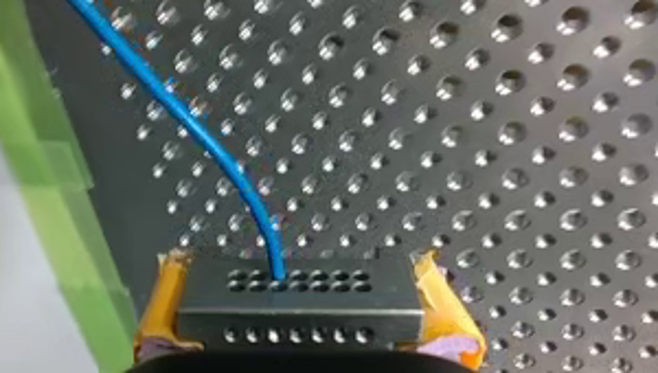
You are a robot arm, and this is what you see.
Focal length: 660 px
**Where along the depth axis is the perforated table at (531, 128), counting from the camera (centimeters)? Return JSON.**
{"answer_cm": 24.4}

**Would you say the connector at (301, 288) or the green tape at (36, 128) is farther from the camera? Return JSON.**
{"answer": "green tape"}

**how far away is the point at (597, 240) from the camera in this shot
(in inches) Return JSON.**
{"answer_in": 10.6}

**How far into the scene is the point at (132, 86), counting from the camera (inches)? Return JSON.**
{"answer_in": 10.7}

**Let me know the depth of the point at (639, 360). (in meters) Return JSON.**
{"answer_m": 0.297}

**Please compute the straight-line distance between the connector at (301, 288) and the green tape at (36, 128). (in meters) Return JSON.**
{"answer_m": 0.224}

